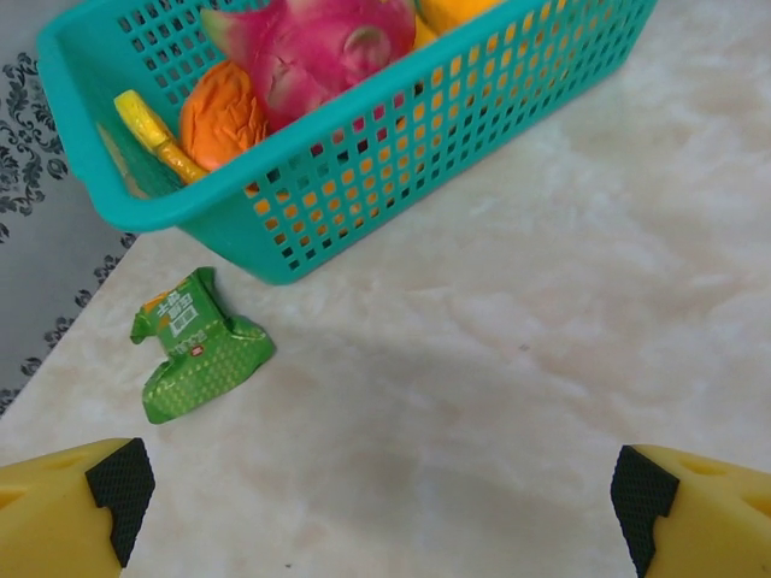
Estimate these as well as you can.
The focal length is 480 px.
(1) If the jaws kept going straight ahead, would they pass within 50 mm of the green packet seen at (x=194, y=349)?
Solution: nope
(2) How far is the green packet seen at (x=194, y=349) from me, looking through this camera in millimeters? Leave out the unit.
Solution: 244
